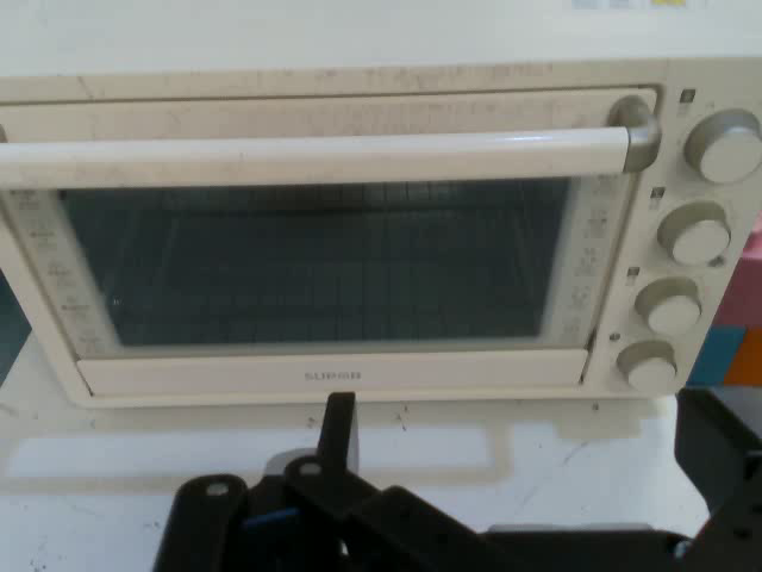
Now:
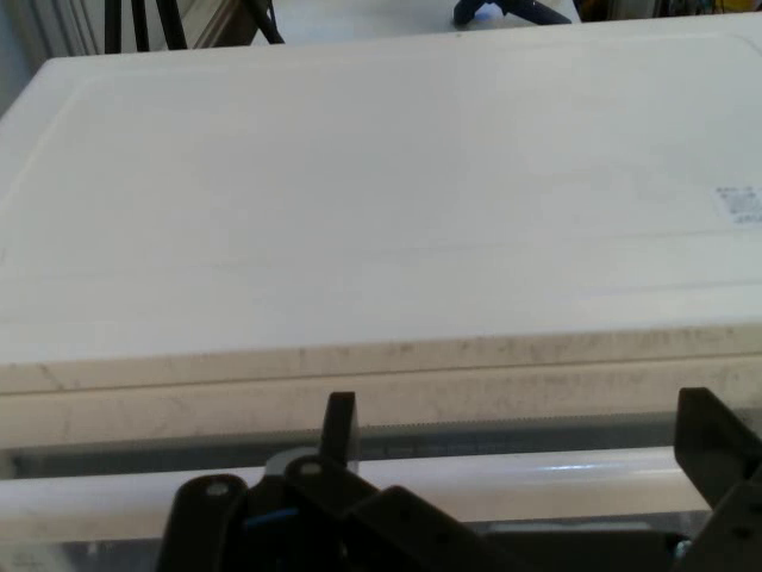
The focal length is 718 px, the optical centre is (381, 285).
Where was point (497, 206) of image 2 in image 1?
[410, 1]
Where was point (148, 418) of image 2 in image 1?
[151, 128]
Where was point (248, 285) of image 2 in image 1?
[223, 39]
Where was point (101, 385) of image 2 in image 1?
[119, 97]
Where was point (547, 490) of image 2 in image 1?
[414, 155]
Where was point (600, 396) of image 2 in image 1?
[466, 121]
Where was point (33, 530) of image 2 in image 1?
[75, 173]
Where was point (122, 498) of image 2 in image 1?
[134, 153]
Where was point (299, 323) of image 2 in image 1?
[257, 59]
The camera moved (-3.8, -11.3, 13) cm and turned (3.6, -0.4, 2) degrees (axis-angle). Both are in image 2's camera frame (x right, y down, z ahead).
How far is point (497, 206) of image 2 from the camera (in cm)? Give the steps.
In image 1: (410, 1)
Lens distortion: small
With the camera's turn undone = (410, 1) rotated by (-3.6, 0.4, -2) degrees = (405, 51)
Parallax in y = 51 - 206 = -155 px
Pixels from centre = 51 - 285 = -234 px
Depth = (focal length * move down - pixels from centre * move ahead) / parallax = (718 * (-11.3) - (-234) * 13) / (-155) = (-8113.4 - (-3042)) / (-155) = -5071.4 / (-155) = 32.7 cm
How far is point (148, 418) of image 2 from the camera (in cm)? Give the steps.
In image 1: (151, 128)
Lens distortion: small
With the camera's turn undone = (151, 128) rotated by (-3.6, 0.4, -2) degrees = (155, 183)
Parallax in y = 183 - 418 = -235 px
Pixels from centre = 183 - 285 = -102 px
Depth = (focal length * move down - pixels from centre * move ahead) / parallax = (718 * (-11.3) - (-102) * 13) / (-235) = (-8113.4 - (-1326)) / (-235) = -6787.4 / (-235) = 28.9 cm
